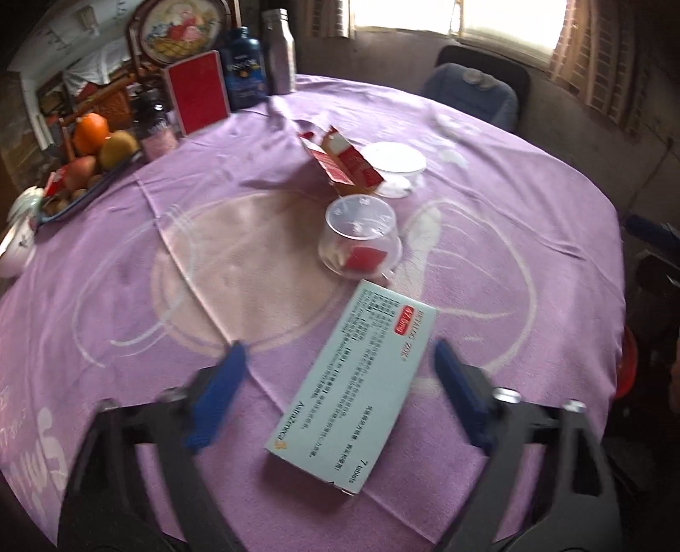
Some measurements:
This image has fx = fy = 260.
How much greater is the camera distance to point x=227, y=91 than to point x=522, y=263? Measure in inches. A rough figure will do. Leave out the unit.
8
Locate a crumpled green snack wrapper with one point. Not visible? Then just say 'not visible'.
not visible
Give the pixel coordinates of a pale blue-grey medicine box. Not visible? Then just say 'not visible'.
x=353, y=389
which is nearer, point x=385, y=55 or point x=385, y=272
point x=385, y=272
